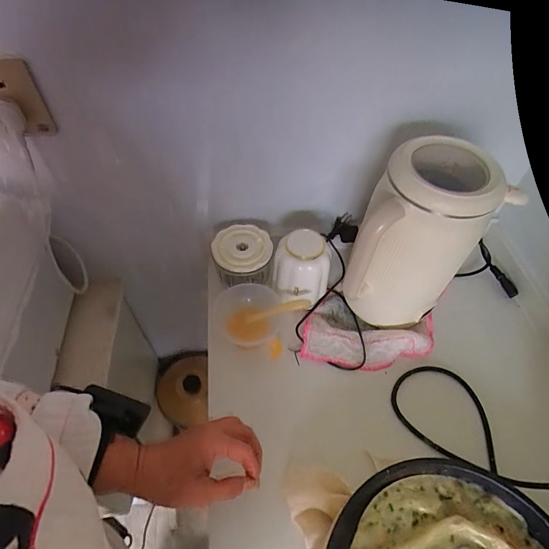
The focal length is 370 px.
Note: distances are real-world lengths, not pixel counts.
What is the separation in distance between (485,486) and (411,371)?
0.549 feet

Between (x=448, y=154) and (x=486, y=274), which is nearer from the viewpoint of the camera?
(x=448, y=154)

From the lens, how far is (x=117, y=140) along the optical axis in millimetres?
520

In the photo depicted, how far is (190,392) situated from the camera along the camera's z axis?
928mm

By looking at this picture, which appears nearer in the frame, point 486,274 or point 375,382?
point 375,382

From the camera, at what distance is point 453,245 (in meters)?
0.436

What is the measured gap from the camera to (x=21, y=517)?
0.583 ft

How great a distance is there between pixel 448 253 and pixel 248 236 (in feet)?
0.997

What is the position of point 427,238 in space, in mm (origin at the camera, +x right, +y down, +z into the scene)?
(178, -42, 427)

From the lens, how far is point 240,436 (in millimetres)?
393

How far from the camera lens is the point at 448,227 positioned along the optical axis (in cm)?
41.3

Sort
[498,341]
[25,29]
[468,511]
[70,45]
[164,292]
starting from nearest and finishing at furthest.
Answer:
[70,45] → [25,29] → [468,511] → [498,341] → [164,292]

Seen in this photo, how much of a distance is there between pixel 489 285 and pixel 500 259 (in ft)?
0.169

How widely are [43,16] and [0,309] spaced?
1.015 ft

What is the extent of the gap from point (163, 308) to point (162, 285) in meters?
0.088

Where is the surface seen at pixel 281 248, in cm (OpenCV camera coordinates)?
(1.1, -3.9, 54.8)

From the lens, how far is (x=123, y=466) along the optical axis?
33.1 centimetres

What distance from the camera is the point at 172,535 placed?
1.023 metres

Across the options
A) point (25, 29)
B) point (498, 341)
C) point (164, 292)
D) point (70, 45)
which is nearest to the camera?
point (70, 45)

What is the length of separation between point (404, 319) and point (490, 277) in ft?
0.744

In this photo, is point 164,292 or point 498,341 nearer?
point 498,341

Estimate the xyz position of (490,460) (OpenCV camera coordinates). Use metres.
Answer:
(0.282, 0.242, 0.479)

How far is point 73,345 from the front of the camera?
0.677 meters
